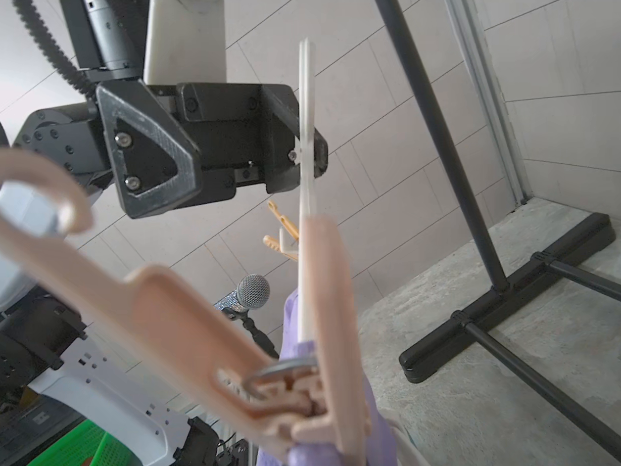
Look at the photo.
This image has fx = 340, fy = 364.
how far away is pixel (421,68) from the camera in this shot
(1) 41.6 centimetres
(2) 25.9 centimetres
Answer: 1
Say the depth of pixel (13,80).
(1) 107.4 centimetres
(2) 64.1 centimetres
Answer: 2
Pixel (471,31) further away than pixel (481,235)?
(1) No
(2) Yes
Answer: 2
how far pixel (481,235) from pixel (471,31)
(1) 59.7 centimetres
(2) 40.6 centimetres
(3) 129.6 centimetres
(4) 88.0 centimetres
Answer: 2
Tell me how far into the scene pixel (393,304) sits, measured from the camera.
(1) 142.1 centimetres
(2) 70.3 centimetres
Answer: 2
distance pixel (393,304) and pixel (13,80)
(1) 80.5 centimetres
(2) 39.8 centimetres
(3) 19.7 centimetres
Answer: 1
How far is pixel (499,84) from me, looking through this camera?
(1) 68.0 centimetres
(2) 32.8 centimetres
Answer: 1
